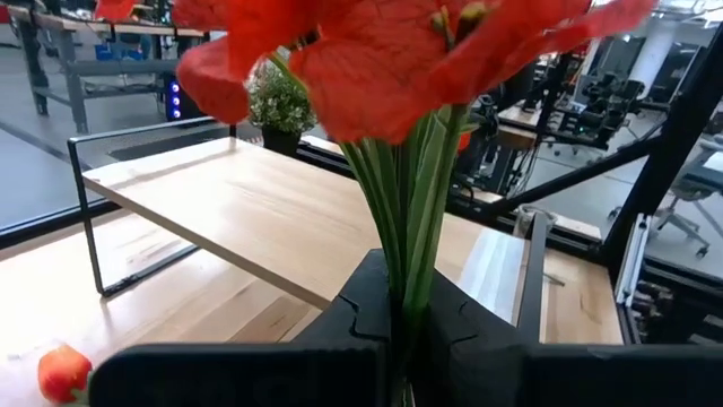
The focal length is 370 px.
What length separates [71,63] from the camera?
2.766m

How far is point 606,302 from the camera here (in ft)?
1.795

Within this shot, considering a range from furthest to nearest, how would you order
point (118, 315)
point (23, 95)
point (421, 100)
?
1. point (23, 95)
2. point (118, 315)
3. point (421, 100)

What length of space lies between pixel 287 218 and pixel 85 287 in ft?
0.904

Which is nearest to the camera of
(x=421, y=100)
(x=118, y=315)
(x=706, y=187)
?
(x=421, y=100)

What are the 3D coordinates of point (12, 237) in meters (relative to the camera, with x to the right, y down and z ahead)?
(-0.441, 0.039, 0.455)

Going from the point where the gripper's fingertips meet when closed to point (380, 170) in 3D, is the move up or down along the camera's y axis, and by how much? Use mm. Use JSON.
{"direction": "up", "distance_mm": 27}

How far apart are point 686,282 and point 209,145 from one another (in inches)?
30.08

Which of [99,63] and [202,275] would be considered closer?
[202,275]

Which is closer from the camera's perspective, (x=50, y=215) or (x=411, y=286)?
(x=411, y=286)

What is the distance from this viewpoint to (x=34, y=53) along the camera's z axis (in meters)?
2.924

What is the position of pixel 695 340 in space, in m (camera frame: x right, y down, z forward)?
(0.550, 0.223, 0.601)

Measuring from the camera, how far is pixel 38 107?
126.86 inches

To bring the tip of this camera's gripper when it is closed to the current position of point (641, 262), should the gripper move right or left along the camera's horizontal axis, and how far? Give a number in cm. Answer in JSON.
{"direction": "right", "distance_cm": 42.2}

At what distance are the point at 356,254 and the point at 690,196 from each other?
346.9 cm

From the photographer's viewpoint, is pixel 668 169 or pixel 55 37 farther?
pixel 55 37

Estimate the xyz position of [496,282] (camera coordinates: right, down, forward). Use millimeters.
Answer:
(106, 61, 293)

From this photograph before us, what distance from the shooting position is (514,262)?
0.324m

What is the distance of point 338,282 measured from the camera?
263mm

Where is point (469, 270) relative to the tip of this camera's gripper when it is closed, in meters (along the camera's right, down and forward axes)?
(0.077, 0.034, 0.193)

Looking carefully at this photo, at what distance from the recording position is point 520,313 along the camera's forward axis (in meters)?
0.248

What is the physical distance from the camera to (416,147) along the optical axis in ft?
0.269

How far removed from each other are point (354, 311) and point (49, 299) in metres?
0.475

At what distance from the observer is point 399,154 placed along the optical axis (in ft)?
0.270

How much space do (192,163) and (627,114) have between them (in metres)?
1.864

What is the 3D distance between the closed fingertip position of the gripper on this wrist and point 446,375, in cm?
4.2

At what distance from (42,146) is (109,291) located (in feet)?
10.136
